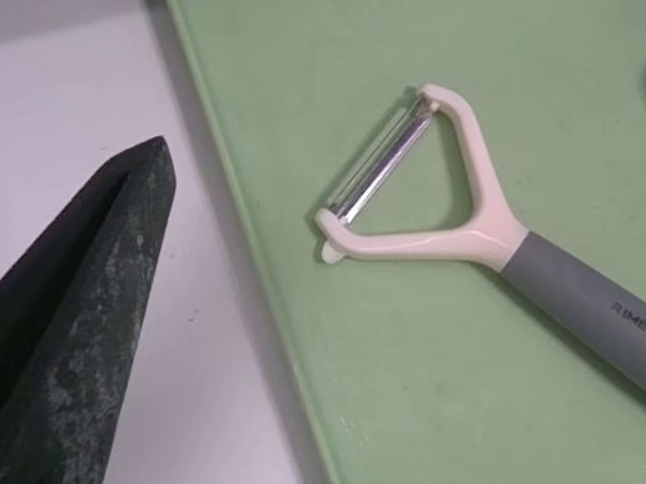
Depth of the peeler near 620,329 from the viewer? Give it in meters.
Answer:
About 0.241 m.
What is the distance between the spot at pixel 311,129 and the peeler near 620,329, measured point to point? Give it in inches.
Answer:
About 4.6 in.
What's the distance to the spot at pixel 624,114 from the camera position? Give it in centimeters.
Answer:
About 28.0 cm.
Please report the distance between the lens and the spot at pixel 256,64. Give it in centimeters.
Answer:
About 27.4 cm.
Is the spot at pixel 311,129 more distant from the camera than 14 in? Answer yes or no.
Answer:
No.
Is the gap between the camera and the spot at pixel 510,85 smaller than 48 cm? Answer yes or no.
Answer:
Yes.
